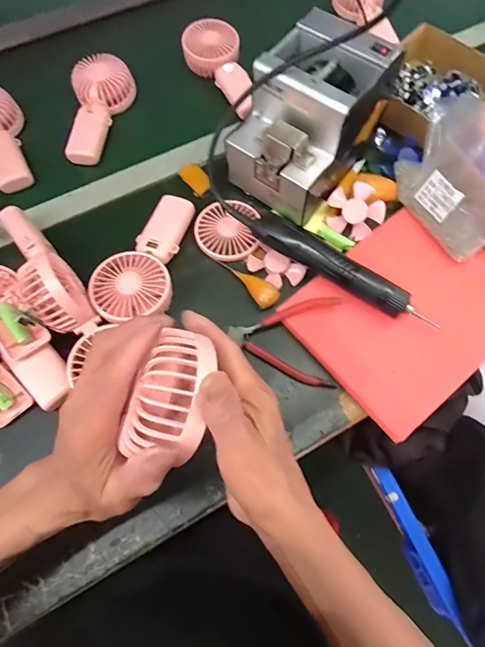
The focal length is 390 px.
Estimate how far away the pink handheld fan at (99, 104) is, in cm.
58.8
